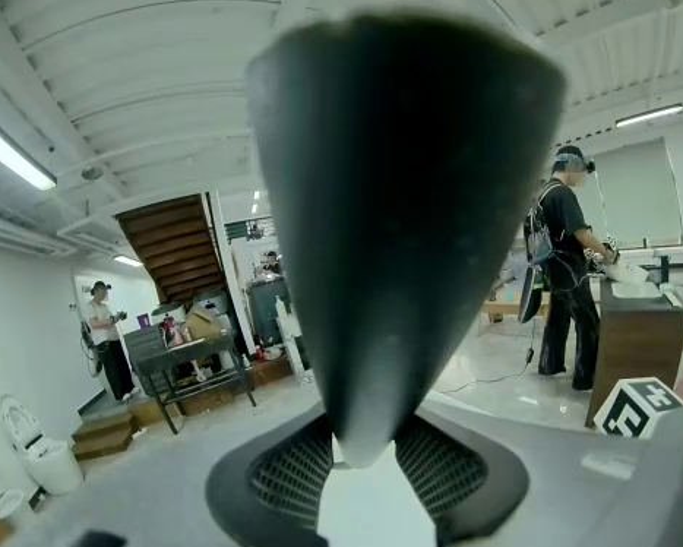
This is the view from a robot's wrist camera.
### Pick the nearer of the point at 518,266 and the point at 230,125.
The point at 230,125 is nearer the lens.

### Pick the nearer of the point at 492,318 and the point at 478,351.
The point at 478,351 is nearer the lens.

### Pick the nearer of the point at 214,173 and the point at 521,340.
The point at 521,340 is nearer the lens.

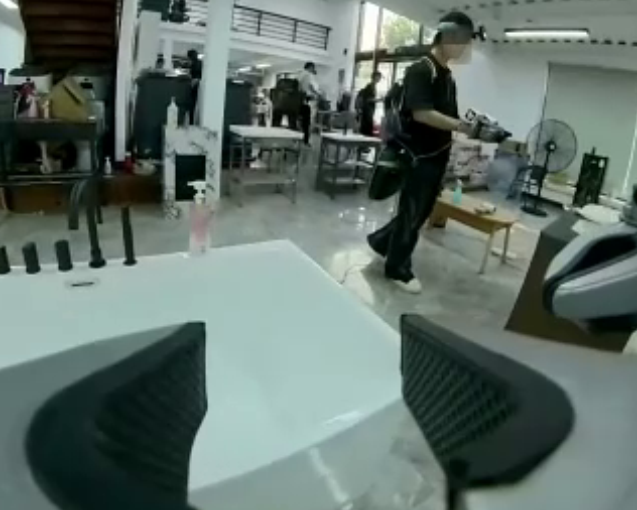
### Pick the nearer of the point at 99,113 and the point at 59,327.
The point at 59,327 is nearer the lens.

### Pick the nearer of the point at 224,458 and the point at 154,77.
The point at 224,458 is nearer the lens.

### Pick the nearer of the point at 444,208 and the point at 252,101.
The point at 444,208 is nearer the lens.

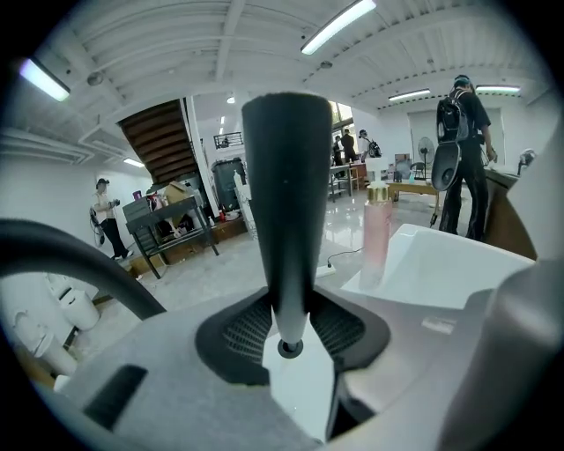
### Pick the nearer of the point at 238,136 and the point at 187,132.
The point at 187,132 is nearer the lens.

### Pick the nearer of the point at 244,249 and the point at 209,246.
The point at 244,249 is nearer the lens.

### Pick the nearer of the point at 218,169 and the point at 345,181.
The point at 218,169 is nearer the lens.

